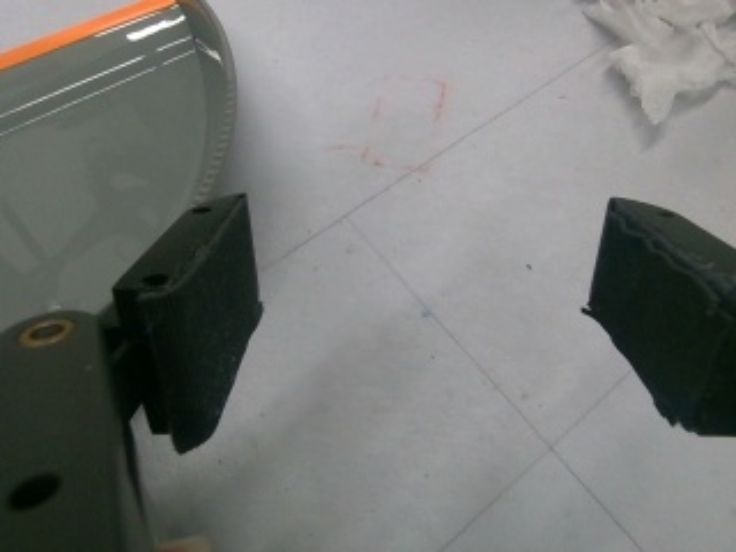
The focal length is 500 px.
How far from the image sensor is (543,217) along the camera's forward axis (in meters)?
0.16

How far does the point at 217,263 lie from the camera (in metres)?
0.09

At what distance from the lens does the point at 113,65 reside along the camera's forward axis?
19.5 centimetres

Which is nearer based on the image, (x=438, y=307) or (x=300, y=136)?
(x=438, y=307)

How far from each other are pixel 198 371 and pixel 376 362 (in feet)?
0.22

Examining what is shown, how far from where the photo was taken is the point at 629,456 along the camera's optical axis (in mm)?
128

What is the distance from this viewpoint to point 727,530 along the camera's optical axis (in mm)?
120

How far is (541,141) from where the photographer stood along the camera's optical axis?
175mm

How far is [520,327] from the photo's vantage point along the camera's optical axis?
5.73 inches

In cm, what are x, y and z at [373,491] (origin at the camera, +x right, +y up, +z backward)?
(0.2, -5.5, -12.8)

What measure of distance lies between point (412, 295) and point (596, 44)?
0.13m

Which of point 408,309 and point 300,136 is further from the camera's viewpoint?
point 300,136

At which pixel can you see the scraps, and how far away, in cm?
(714, 44), 18.8 cm

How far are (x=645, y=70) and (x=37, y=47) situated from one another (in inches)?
9.13

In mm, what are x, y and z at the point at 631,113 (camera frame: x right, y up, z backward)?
(97, 60, -177)

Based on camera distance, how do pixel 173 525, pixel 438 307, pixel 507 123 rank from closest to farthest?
pixel 173 525 < pixel 438 307 < pixel 507 123

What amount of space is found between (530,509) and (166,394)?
0.10 metres

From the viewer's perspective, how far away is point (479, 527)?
123mm
